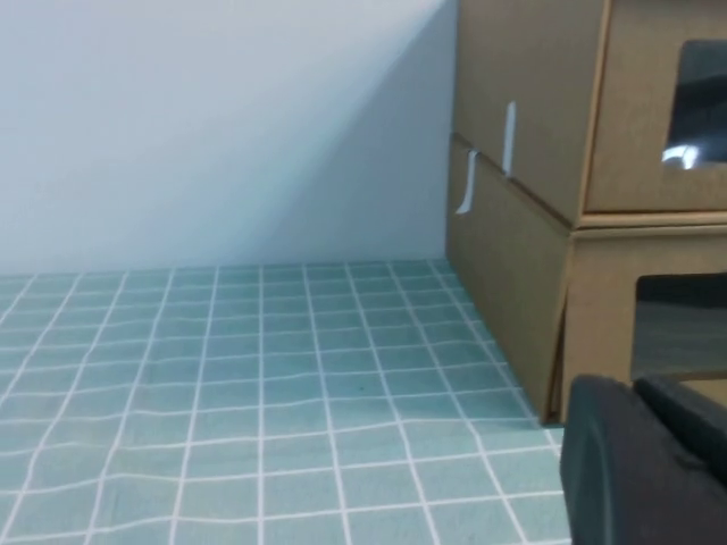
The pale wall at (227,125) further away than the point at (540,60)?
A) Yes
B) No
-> A
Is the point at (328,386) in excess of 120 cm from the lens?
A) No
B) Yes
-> A
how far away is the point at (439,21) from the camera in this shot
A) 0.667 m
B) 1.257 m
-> A
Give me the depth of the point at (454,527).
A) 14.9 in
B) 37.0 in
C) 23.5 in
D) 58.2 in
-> A
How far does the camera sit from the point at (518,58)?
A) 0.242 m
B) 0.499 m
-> B
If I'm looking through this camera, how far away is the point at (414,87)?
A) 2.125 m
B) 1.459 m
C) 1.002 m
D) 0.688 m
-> D
